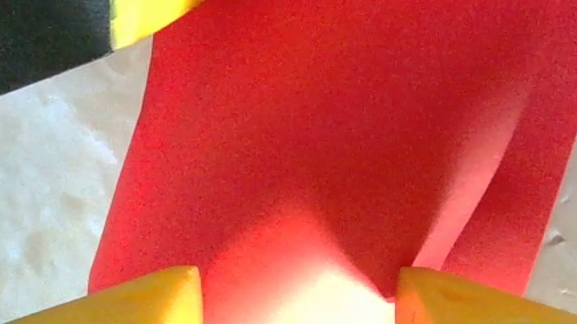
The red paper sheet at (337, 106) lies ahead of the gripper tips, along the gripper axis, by 2.6 cm.
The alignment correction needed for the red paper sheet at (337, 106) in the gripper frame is 0.8 cm right and 2.4 cm up.
